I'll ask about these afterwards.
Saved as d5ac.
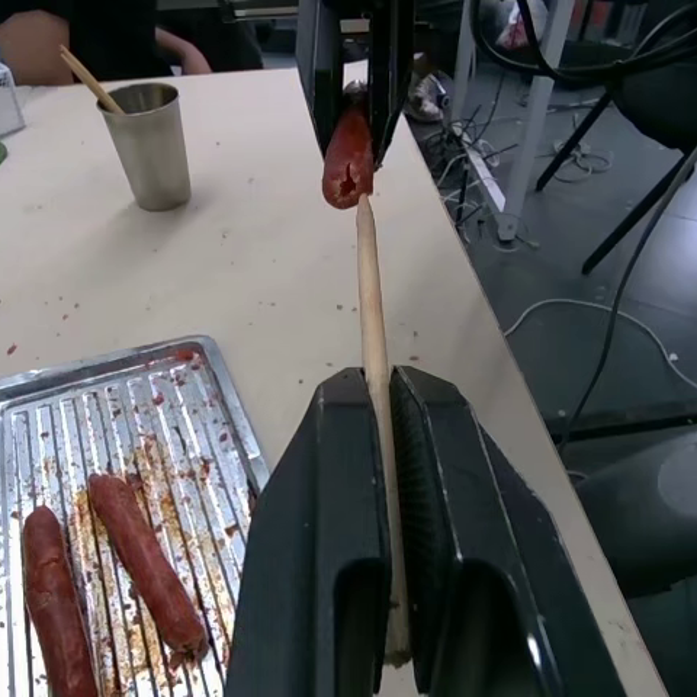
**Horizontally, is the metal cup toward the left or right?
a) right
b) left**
b

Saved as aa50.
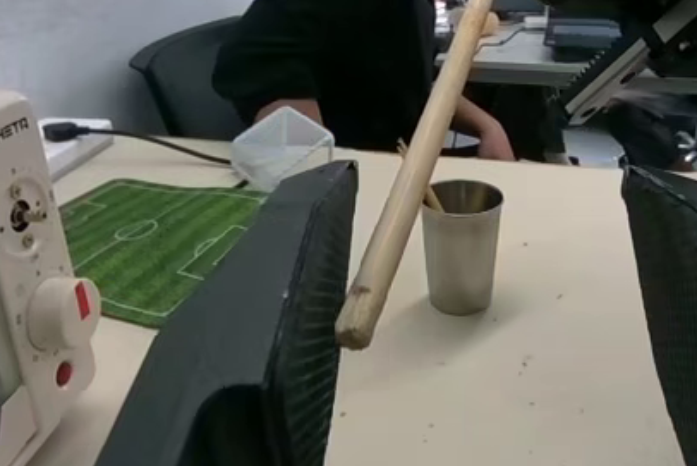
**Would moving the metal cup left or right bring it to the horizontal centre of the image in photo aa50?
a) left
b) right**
a

